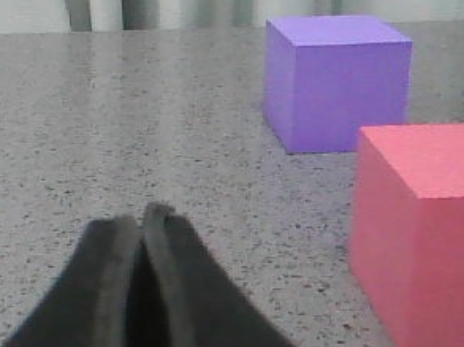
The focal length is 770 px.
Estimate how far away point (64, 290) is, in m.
0.094
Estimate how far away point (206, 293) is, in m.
0.093
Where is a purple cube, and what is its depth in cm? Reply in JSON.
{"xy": [336, 68], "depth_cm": 39.5}
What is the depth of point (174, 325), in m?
0.086
